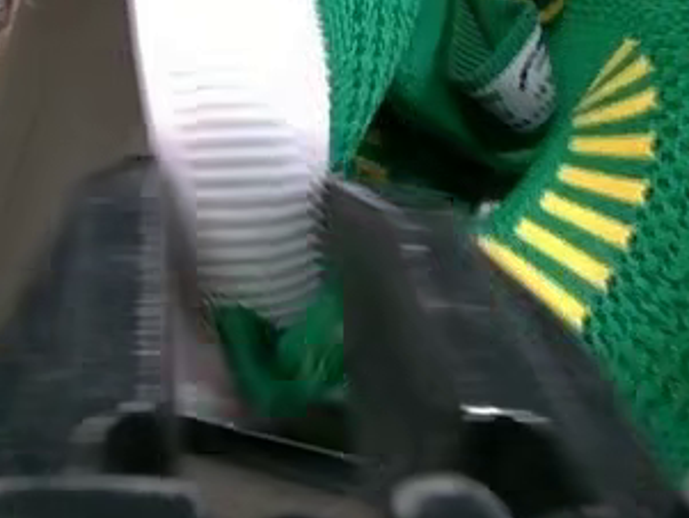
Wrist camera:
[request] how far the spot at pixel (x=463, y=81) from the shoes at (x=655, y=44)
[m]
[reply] Approximately 0.026 metres.
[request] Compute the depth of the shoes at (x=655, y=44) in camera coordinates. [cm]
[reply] Approximately 12.5 centimetres.
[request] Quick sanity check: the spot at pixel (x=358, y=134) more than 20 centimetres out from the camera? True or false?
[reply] False.
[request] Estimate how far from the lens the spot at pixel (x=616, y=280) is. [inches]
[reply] Approximately 4.6 inches.
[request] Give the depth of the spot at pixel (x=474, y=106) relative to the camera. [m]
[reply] Approximately 0.138 metres.
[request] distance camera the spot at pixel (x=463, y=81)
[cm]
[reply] Approximately 13.5 centimetres.
